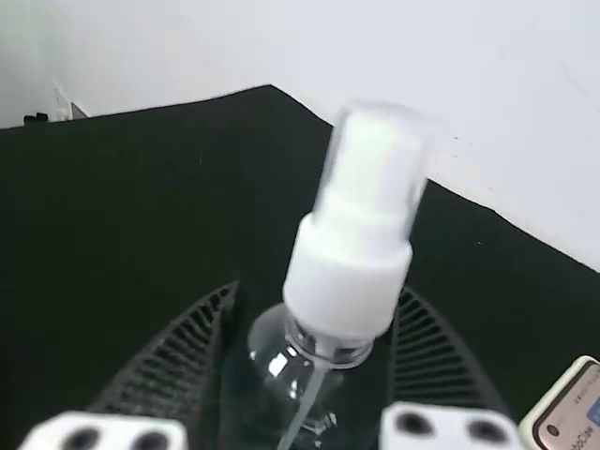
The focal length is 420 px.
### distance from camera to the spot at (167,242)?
The depth is 242 mm.

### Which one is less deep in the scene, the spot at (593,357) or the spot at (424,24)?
I'd say the spot at (593,357).

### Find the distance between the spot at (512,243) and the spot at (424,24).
It comes to 200 mm.

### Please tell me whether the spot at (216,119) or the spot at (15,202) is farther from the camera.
That's the spot at (216,119).

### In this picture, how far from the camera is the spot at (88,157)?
It's roughly 297 mm from the lens.

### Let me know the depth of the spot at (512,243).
I'd say 293 mm.

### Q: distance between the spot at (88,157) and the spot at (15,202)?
Roughly 58 mm.

